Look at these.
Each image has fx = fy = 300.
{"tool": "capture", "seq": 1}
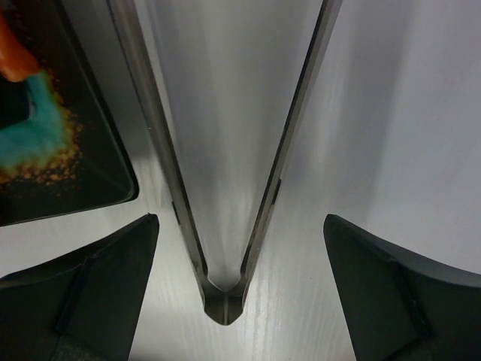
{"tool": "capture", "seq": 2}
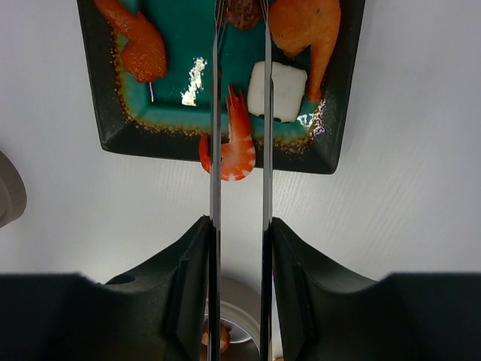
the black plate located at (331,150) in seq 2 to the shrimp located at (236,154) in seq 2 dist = 75mm
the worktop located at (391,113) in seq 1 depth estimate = 134mm
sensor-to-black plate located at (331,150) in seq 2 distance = 232mm
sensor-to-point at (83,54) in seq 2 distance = 260mm
